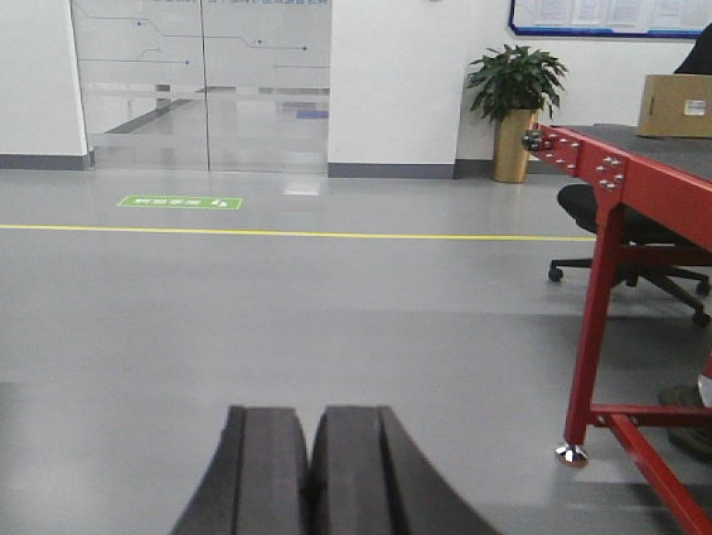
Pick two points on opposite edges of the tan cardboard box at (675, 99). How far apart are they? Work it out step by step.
Physical size ≈ 15.2 cm
Opposite edges: (674, 136), (676, 74)
Size in pixels = √((676 - 674)² + (136 - 74)²) = 62 px
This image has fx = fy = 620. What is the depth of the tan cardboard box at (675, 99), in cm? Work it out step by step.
Distance from the camera = focal length · physical size / size in pixels = 620 · 15.2 / 62 = 152.0 cm
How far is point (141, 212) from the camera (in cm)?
368.2
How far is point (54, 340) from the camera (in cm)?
216.2
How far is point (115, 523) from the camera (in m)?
1.372
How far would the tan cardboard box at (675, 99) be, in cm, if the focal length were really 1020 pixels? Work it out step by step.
Distance from the camera = focal length · physical size / size in pixels = 1020 · 15.2 / 62 = 250.1 cm
